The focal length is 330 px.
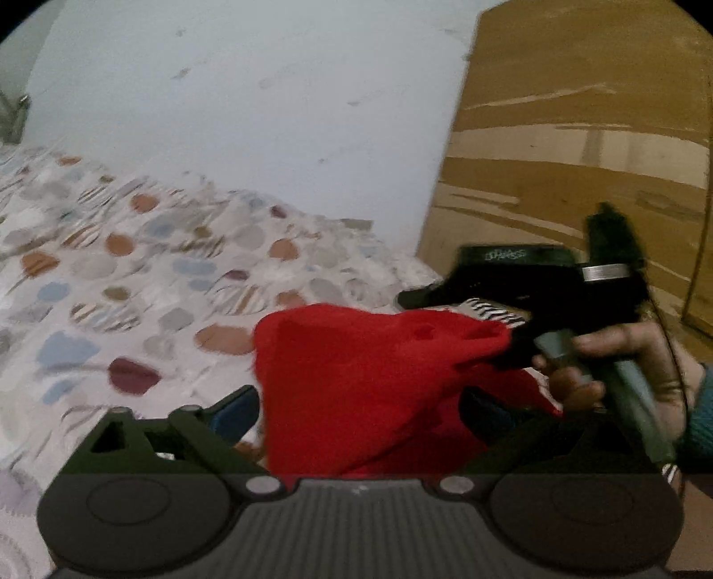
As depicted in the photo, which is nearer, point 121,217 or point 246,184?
point 121,217

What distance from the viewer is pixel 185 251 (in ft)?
1.59

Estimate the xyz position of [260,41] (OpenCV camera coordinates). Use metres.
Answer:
(-0.460, -1.231, 1.088)

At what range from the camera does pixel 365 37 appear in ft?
4.00

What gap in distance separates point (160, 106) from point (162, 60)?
0.24 m

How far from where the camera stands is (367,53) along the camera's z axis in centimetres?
126.1

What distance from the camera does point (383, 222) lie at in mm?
1621

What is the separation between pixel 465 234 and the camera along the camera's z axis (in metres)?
1.37

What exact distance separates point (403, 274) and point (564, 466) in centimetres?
66.5

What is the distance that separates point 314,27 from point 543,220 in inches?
52.96

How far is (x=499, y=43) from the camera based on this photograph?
116.2cm

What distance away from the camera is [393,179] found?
155.3cm

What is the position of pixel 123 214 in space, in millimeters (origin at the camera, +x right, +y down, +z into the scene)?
(-413, -168, 450)

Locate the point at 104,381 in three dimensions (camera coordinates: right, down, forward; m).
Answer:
(-0.195, 0.054, 0.191)

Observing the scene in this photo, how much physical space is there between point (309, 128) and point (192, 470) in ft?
5.10

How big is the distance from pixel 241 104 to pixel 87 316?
52.59 inches

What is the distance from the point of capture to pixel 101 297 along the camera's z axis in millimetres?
295

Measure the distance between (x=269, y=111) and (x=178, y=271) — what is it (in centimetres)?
118.4

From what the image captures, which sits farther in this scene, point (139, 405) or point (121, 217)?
point (121, 217)

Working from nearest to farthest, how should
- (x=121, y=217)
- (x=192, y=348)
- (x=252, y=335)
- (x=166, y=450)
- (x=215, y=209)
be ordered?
(x=166, y=450) → (x=192, y=348) → (x=252, y=335) → (x=121, y=217) → (x=215, y=209)

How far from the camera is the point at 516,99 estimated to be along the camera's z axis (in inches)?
42.85

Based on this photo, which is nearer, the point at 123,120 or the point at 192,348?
the point at 192,348

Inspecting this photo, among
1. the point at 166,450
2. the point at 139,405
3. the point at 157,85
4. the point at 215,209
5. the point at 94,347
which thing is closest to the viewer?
the point at 166,450
